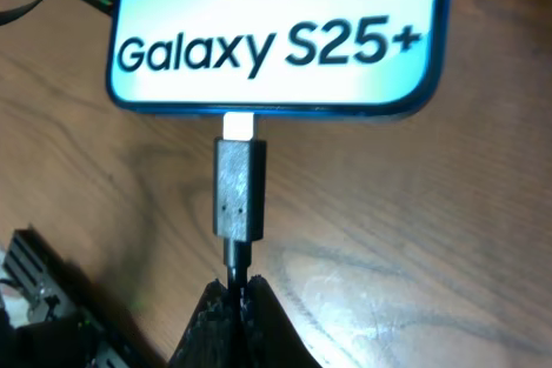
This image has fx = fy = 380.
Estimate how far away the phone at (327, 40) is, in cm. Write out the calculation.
Physical size ≈ 7.1 cm
Edges: (111, 40), (444, 40)
Size in pixels = 444 - 111 = 333 px
Depth = focal length · physical size / size in pixels = 380 · 7.1 / 333 = 8.1 cm
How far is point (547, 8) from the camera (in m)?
0.235
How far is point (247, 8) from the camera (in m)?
0.080
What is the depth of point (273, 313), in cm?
7.7
